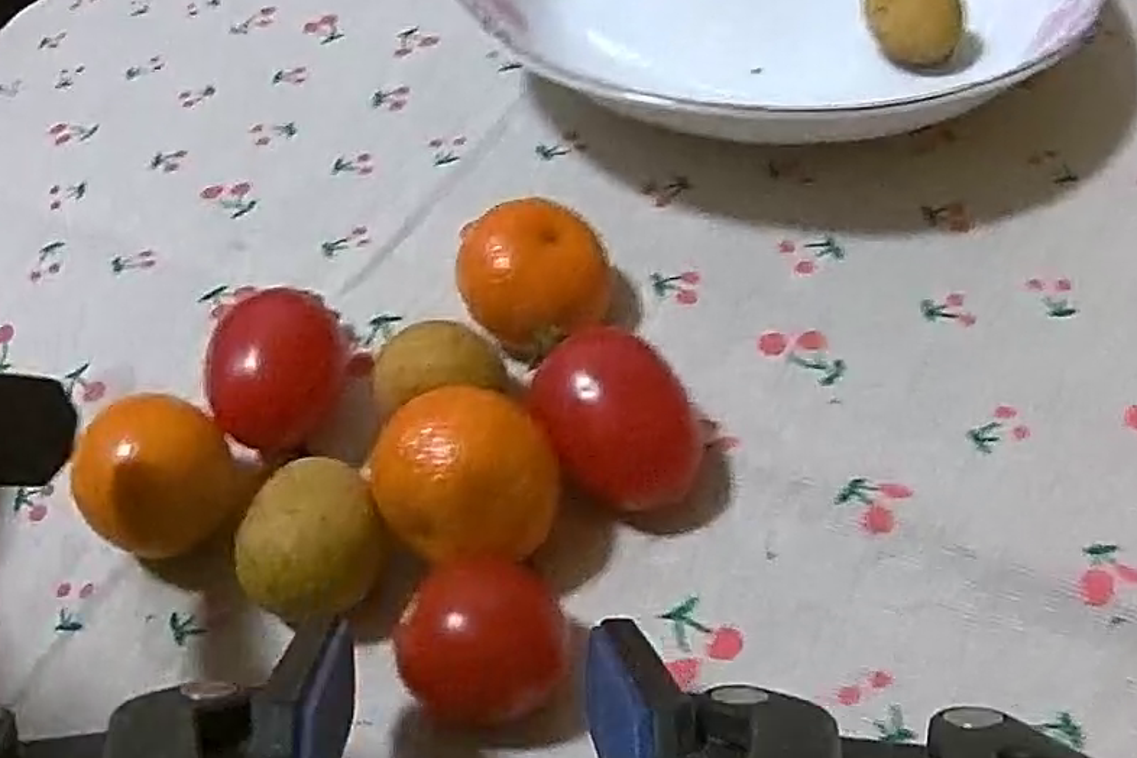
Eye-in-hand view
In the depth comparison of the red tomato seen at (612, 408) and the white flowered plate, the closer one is the red tomato.
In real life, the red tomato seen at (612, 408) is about 4cm long.
